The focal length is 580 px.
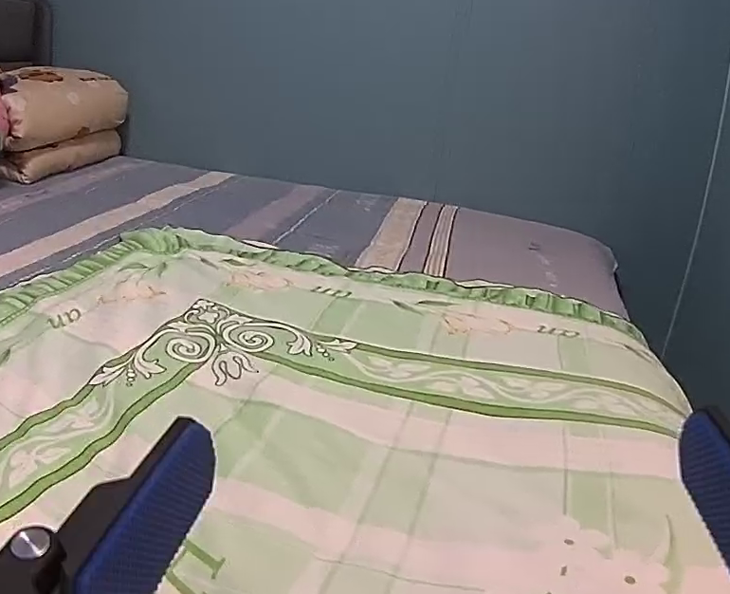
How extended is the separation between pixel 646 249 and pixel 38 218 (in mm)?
1762

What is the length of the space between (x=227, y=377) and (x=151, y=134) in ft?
5.507

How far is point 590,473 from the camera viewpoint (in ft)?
1.702

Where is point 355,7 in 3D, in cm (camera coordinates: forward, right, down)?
(171.4, -5.0, -92.5)

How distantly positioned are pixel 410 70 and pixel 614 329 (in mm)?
1188

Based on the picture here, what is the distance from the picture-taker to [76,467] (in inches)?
18.65

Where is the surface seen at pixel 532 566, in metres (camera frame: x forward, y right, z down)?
(0.413, 0.125, 0.215)

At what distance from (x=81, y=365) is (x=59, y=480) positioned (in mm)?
211

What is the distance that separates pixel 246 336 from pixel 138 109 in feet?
5.359

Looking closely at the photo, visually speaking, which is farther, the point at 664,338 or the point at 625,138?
the point at 664,338

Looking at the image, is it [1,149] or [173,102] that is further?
[173,102]

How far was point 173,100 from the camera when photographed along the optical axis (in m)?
1.978

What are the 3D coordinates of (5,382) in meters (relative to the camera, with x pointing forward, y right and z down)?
(0.570, -0.413, 0.103)

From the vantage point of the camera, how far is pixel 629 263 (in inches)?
68.67

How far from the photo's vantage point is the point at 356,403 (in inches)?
25.31

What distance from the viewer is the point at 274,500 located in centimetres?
48.2

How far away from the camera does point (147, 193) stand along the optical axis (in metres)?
1.592

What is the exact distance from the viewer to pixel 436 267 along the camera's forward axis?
3.975 ft

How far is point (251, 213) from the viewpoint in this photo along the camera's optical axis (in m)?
1.511

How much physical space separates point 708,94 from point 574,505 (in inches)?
61.84

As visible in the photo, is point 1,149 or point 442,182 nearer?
point 1,149

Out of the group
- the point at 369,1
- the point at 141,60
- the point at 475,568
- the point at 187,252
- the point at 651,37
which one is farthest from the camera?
the point at 141,60

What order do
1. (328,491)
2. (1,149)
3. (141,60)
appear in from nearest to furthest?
(328,491), (1,149), (141,60)
